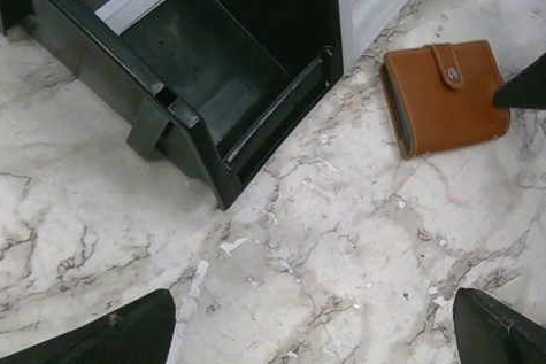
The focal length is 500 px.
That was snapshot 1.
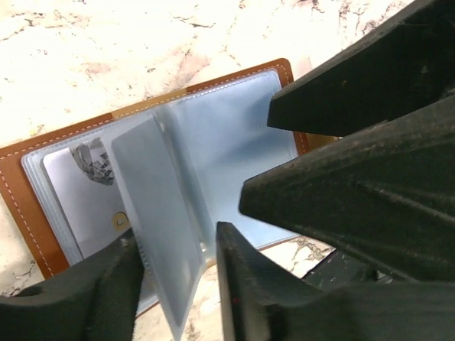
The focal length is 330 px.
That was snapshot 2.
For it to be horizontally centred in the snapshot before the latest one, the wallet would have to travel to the left.
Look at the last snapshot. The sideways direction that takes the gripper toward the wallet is left.
